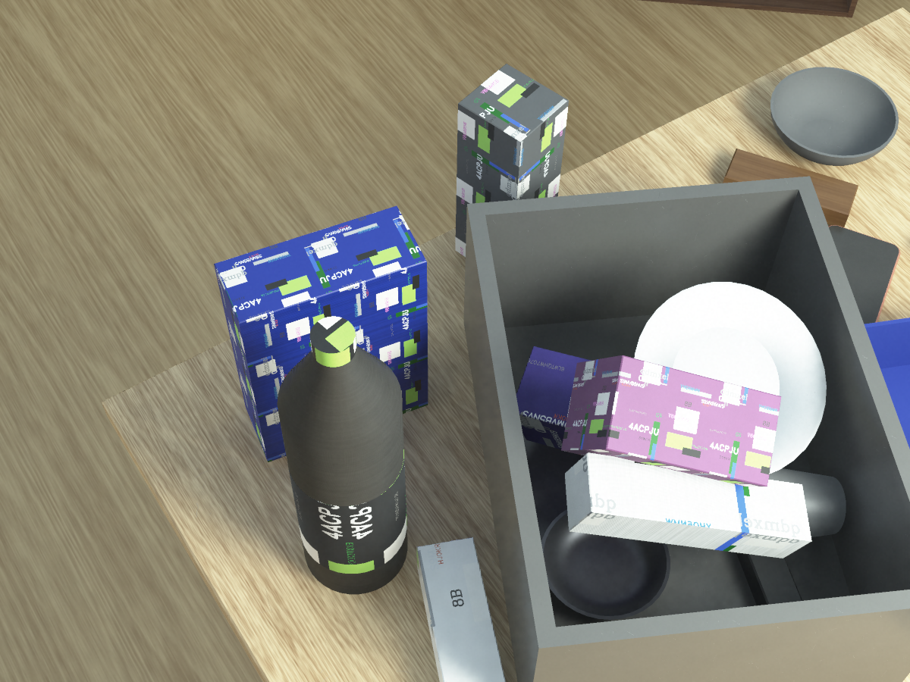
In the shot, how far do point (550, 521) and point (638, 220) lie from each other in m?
0.272

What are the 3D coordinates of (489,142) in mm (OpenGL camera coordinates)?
(30, 173, -1148)

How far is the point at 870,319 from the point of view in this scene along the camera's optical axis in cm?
125.4

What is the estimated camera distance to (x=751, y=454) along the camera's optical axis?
37.76 inches

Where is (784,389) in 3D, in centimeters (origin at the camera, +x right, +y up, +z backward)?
(26.9, -3.9, -107.2)

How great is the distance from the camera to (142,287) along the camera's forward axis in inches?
93.38

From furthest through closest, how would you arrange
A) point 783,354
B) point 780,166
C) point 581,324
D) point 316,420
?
point 780,166 > point 581,324 > point 783,354 > point 316,420

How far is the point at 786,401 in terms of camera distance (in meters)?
1.068

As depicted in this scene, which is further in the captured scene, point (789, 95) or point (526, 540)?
point (789, 95)

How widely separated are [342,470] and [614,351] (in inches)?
15.56

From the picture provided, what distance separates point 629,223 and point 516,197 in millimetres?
104

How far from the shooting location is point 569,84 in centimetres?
268.5

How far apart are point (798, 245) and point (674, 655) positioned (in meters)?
0.400

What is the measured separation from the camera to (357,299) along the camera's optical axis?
1.031m

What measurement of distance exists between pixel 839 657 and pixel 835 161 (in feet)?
1.847

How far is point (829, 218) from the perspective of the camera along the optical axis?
132.4cm

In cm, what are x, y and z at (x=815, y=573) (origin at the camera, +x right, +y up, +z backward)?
(30.4, -19.6, -110.6)

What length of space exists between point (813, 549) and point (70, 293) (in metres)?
1.615

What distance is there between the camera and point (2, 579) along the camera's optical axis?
2.041 m

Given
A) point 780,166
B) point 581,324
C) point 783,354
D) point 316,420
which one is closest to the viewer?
point 316,420

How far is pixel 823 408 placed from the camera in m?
1.063

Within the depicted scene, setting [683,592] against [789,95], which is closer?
[683,592]

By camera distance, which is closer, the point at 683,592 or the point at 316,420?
the point at 316,420
